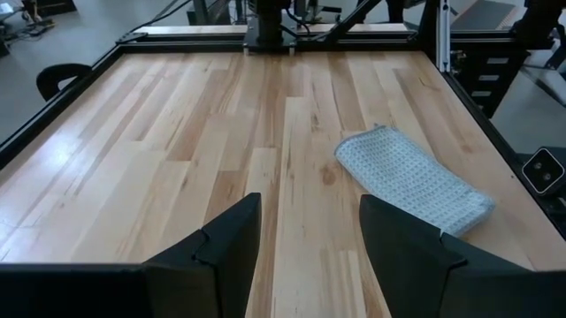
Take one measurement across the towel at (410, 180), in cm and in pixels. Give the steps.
Real size ≈ 18.6 cm
Endpoints: (349, 136), (472, 226)
Size in pixels = sqrt((472 - 349)^2 + (226 - 136)^2) = 152 px
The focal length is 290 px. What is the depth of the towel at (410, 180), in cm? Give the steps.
Distance from the camera = focal length * real size / size in pixels = 290 * 18.6 / 152 = 35.5 cm
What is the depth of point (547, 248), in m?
0.31
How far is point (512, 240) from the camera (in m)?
0.32
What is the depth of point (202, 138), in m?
0.48
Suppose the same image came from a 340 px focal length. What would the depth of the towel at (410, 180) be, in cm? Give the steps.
Distance from the camera = focal length * real size / size in pixels = 340 * 18.6 / 152 = 41.6 cm
